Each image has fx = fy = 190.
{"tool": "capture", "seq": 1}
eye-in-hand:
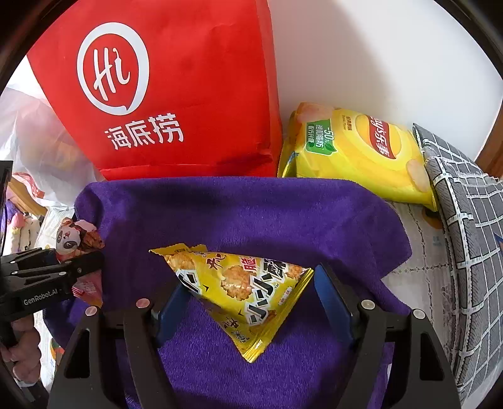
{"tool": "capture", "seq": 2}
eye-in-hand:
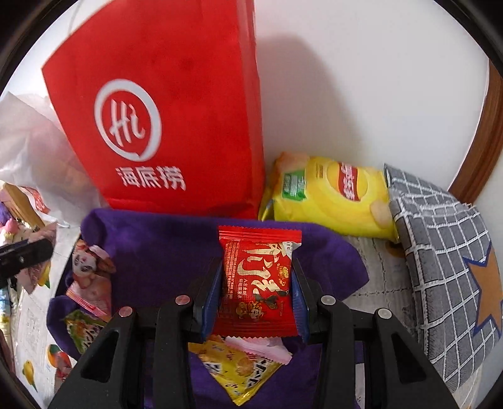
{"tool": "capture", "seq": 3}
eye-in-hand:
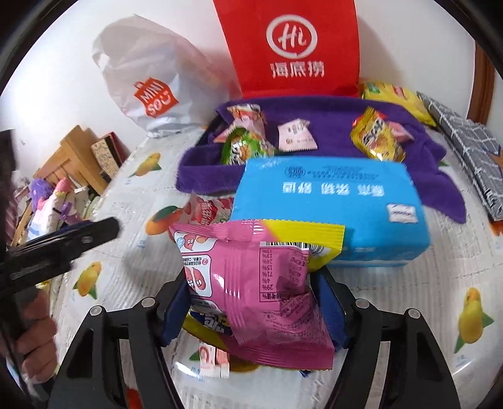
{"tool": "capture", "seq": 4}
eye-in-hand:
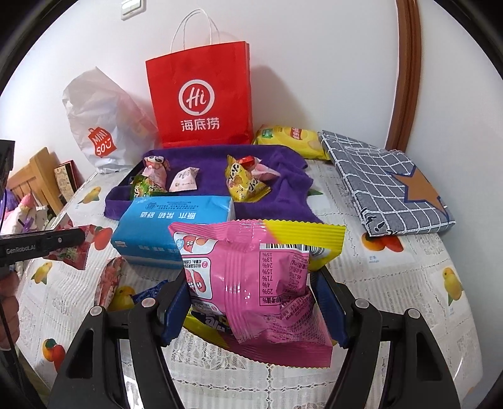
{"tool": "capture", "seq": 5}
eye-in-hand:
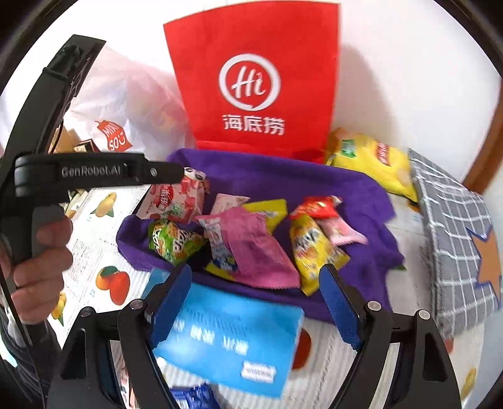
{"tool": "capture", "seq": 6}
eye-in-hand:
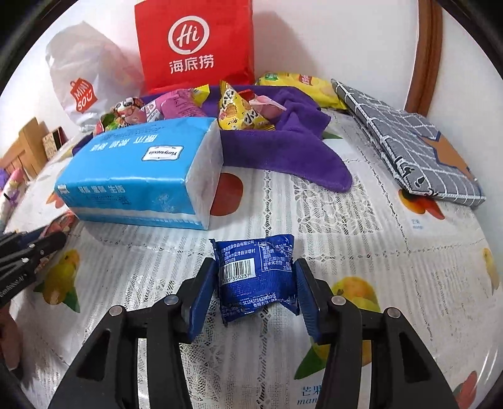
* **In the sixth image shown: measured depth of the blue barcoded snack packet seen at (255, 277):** 10.2 cm
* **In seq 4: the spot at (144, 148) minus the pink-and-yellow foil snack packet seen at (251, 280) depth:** 33.9 cm
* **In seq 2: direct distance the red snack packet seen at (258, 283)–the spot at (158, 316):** 5.4 cm
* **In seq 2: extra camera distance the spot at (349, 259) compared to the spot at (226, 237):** 5.3 cm
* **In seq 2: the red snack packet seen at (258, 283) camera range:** 9.8 cm
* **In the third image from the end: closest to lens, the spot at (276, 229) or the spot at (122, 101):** the spot at (276, 229)
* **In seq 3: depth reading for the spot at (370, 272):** 14.6 cm
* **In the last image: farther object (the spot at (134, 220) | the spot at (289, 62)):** the spot at (289, 62)
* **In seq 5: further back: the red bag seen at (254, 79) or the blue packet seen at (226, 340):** the red bag
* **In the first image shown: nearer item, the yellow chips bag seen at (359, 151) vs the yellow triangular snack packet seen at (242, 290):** the yellow triangular snack packet
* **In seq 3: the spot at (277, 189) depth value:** 14.3 cm
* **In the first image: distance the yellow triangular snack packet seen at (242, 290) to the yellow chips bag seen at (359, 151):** 15.6 cm
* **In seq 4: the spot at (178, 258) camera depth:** 20.8 cm
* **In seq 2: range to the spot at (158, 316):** 6.2 cm
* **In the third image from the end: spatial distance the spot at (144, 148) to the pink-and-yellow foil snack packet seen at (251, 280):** 48.6 cm
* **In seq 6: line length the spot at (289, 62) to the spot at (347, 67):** 14.8 cm
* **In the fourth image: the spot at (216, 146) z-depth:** 42.0 cm
